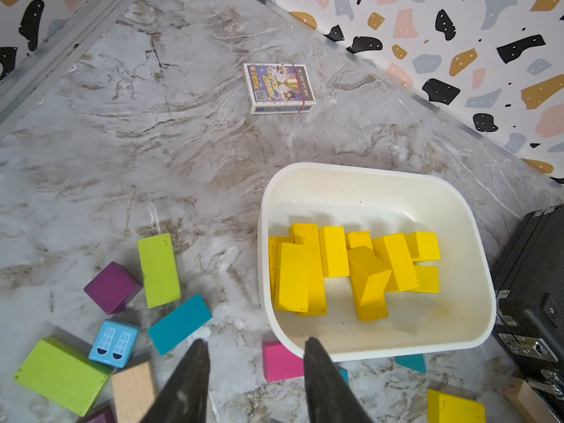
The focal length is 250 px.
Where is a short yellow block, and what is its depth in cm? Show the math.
Position in the image: (423, 249)
Edges: (409, 249), (438, 243)
Size in pixels = √((438 - 409)² + (249 - 243)²) = 30 px
Physical size ≈ 3.3 cm
Distance = focal length · physical size / size in pixels = 250 · 3.3 / 30 = 27.5 cm
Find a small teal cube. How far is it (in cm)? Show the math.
Position in the image: (112, 349)
Edges: (97, 336), (132, 350)
Size in pixels = √((132 - 97)² + (350 - 336)²) = 38 px
Physical size ≈ 2.9 cm
Distance = focal length · physical size / size in pixels = 250 · 2.9 / 38 = 19.1 cm
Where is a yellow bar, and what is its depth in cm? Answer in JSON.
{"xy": [305, 232], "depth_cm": 26.9}
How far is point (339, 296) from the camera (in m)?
0.273
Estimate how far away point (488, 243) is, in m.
0.353
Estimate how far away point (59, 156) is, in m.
0.249
